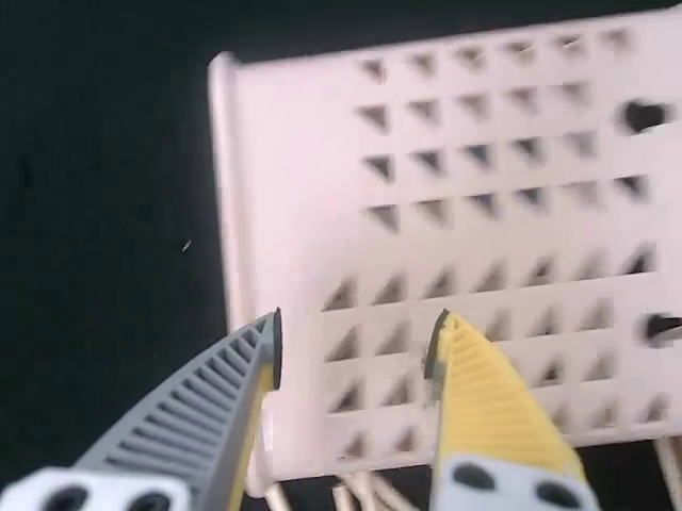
Which lies at the greater depth: the point at column 268, row 380 or the point at column 206, row 458? Reply in plain English.
Answer:
Comparing the point at column 206, row 458 and the point at column 268, row 380, the more distant object is the point at column 268, row 380.
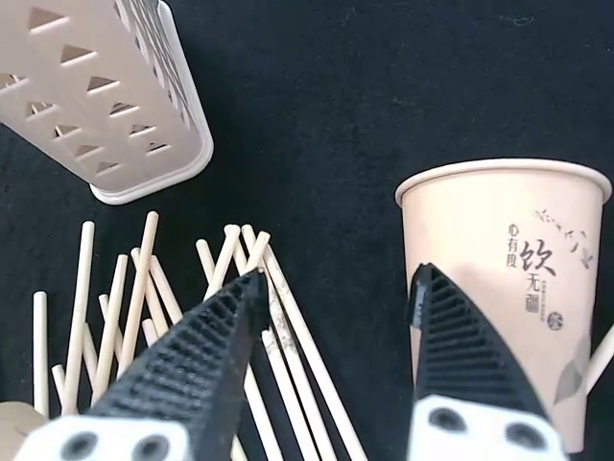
Which lies at the greater depth: the point at column 482, row 104 or the point at column 523, row 412? Reply in plain English.
Answer:
Comparing the point at column 523, row 412 and the point at column 482, row 104, the more distant object is the point at column 482, row 104.
